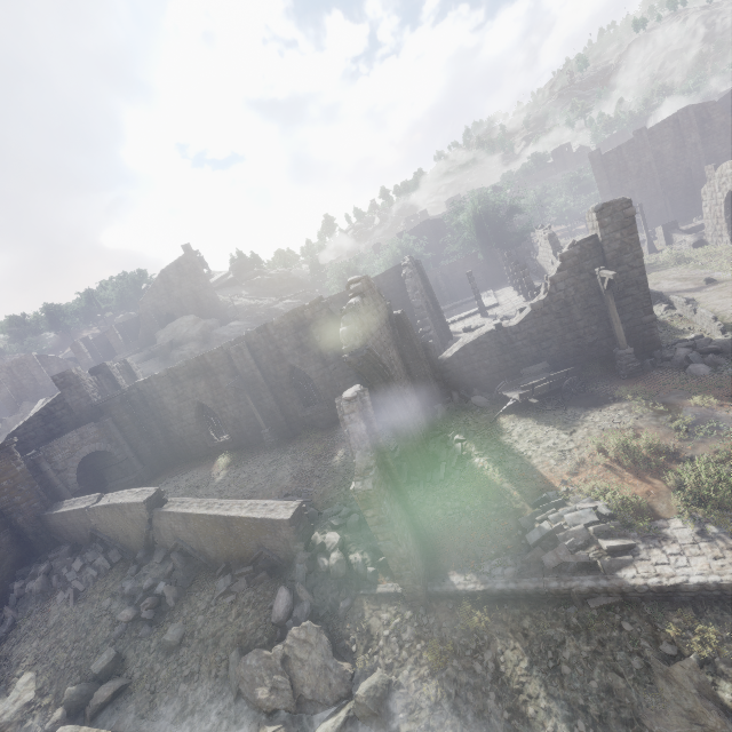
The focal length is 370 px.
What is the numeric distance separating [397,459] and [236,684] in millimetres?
8634

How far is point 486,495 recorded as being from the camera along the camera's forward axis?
11938 mm

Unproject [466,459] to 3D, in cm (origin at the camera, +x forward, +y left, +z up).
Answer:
(1389, -380, -354)

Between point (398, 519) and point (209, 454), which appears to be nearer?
point (398, 519)

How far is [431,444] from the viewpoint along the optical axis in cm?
1466

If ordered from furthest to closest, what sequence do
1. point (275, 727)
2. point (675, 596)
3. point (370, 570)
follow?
point (370, 570) → point (275, 727) → point (675, 596)

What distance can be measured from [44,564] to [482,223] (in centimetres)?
4785

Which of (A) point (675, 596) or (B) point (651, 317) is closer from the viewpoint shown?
(A) point (675, 596)

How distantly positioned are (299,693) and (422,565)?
13.9 feet

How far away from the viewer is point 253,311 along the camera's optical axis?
2242 inches

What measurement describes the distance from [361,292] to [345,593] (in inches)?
390

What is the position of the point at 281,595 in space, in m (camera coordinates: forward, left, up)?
(11.38, 2.61, -7.13)

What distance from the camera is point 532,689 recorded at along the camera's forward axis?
301 inches

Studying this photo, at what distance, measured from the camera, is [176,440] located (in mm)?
25719

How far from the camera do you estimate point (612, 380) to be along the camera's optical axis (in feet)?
51.8

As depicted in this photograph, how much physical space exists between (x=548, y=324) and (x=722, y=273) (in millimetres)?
14180

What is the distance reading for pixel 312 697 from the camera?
8.86m

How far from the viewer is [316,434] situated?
2114 centimetres

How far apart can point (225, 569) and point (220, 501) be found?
8.01 feet

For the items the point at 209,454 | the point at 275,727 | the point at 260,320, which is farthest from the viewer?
the point at 260,320

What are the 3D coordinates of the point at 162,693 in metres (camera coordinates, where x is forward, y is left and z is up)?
(10.77, 5.98, -9.65)

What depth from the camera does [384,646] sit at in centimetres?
951

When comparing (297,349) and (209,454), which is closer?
(297,349)
